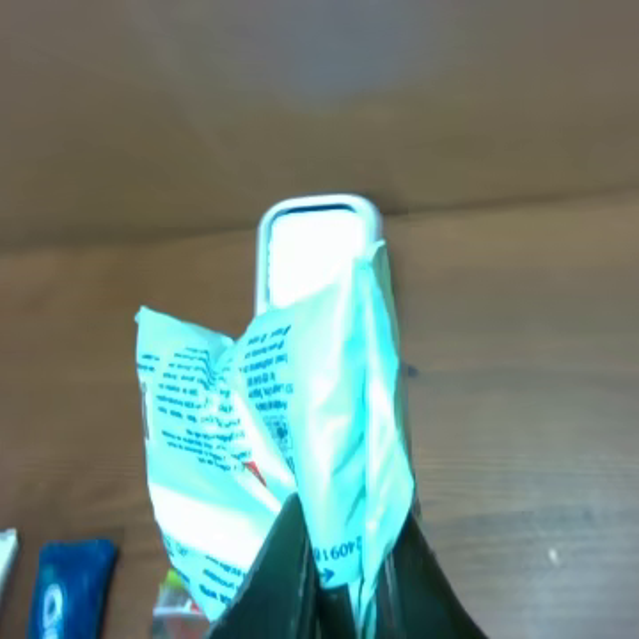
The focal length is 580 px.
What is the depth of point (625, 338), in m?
0.44
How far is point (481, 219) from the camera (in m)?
0.51
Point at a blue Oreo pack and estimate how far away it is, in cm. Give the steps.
Location: (64, 615)
Endpoints: (36, 583), (104, 595)
Size in the image = √((104 - 36)² + (595 - 583)²) = 69 px
True size ≈ 5.0 cm
Depth = focal length · true size / size in the image = 580 · 5.0 / 69 = 42.0 cm
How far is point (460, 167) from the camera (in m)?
0.46
